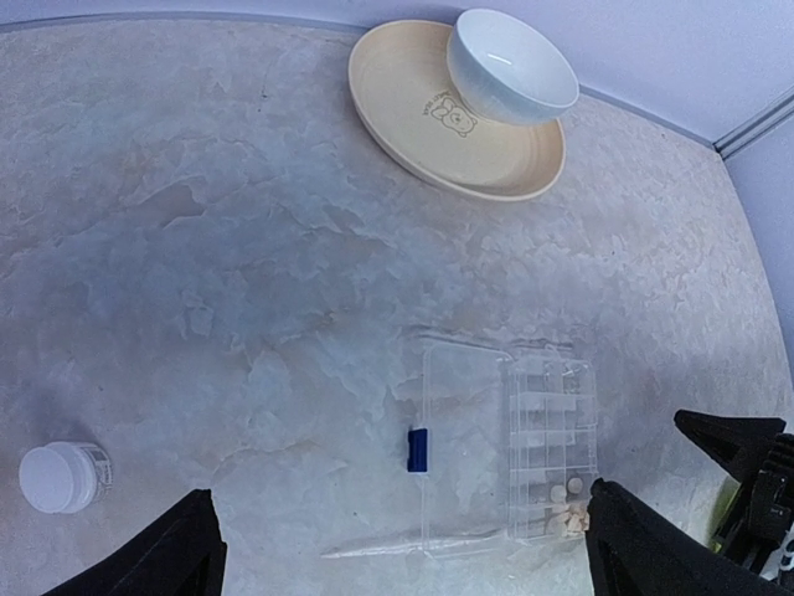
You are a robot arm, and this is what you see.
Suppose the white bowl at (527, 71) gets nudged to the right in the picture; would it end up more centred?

No

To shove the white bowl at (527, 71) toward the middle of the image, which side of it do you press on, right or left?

Right

